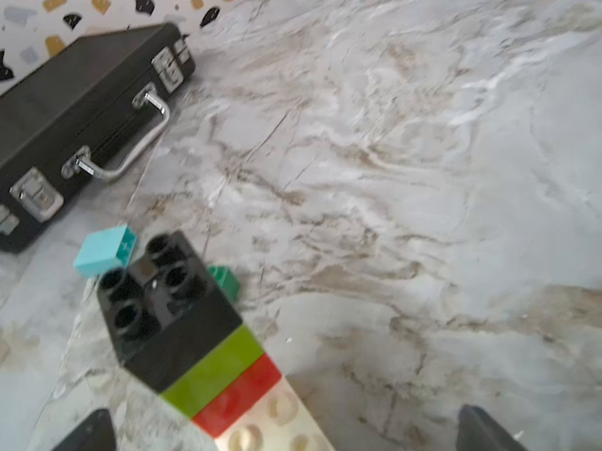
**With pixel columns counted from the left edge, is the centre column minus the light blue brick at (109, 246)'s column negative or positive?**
positive

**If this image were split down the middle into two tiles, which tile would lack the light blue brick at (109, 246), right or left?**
right

